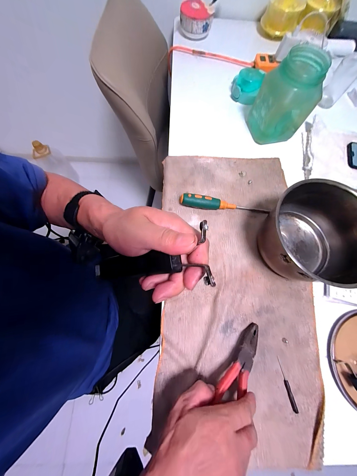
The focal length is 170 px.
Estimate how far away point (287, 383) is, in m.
0.297
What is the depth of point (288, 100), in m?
0.352
